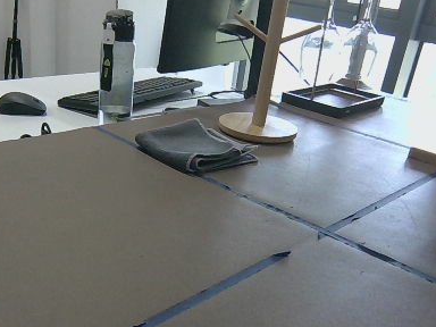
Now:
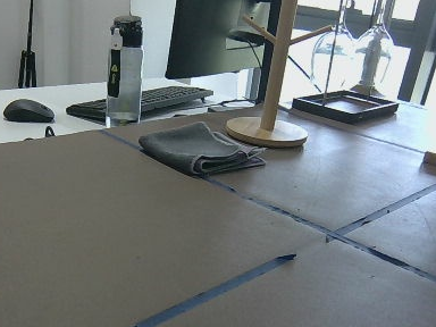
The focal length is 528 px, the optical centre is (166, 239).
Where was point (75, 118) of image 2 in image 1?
[67, 111]
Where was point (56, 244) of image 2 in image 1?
[63, 243]
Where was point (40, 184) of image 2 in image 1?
[42, 183]
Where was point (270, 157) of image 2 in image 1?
[263, 153]
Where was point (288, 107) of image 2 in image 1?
[278, 101]
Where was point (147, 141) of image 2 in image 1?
[143, 139]
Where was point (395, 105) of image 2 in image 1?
[381, 98]
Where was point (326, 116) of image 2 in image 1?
[315, 110]
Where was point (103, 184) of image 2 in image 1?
[103, 182]
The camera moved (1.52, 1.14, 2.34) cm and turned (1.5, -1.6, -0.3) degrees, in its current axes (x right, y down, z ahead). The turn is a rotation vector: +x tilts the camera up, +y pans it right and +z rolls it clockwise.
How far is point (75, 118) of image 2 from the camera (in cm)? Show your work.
Match in image 1: (67, 111)
Lens distortion: small
With the camera's turn undone = (67, 111) rotated by (-1.5, 1.6, 0.3) degrees = (83, 126)
Disparity in x = 83 − 75 = 8 px, too small to triangulate
Depth ≈ 119.9 cm
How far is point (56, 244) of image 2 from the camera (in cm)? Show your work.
Match in image 1: (63, 243)
Lens distortion: small
With the camera's turn undone = (63, 243) rotated by (-1.5, 1.6, 0.3) degrees = (78, 256)
Disparity in x = 78 − 56 = 22 px
Pixels from centre = 78 − 166 = -88 px
Depth = (focal length × move right − pixels from centre × move ahead) ÷ disparity = (528 × 1.52 − (-88) × 2.34) ÷ 22 = (802.56 − (-205.92)) ÷ 22 = 1008.48 ÷ 22 = 45.8 cm
